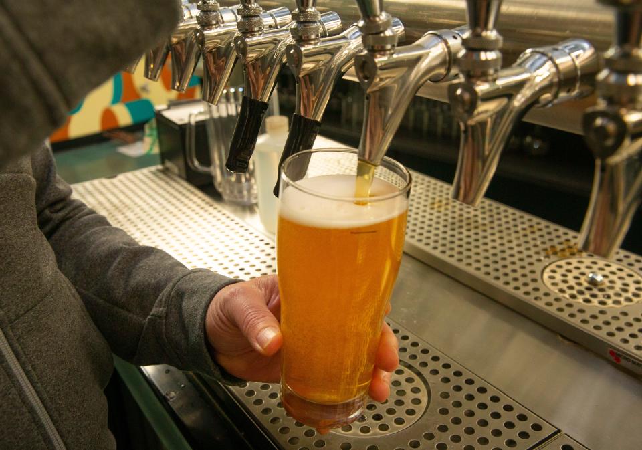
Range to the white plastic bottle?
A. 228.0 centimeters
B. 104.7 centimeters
B
